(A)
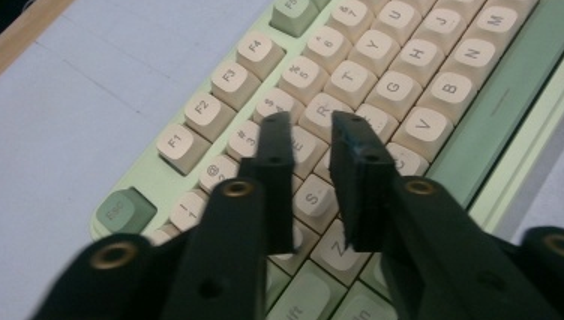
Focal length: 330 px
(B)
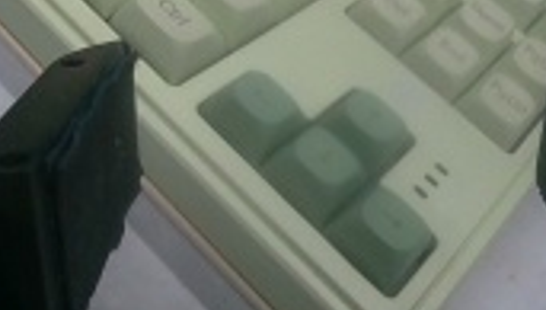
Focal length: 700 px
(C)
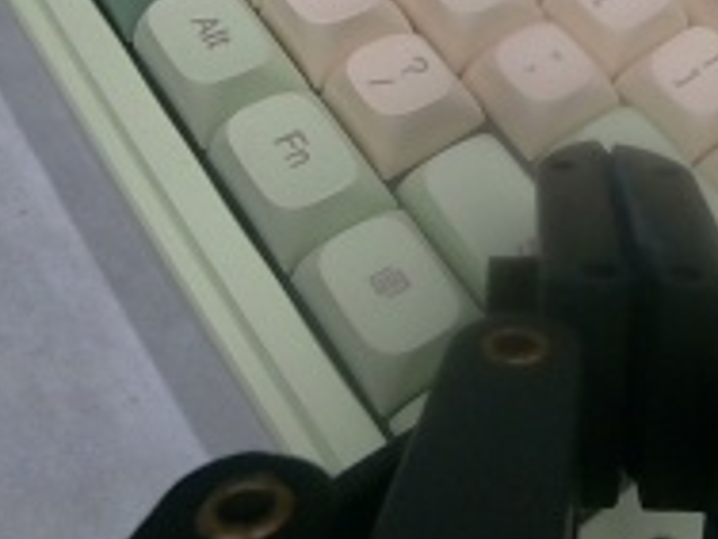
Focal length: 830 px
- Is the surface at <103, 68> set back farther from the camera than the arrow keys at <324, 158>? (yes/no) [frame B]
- No.
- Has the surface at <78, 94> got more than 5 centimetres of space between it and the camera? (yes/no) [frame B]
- Yes.
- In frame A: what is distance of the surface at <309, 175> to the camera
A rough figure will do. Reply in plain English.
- Roughly 14 centimetres.
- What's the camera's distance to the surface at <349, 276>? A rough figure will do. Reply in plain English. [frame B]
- It's 14 centimetres away.
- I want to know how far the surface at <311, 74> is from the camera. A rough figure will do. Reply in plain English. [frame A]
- Its depth is about 16 centimetres.
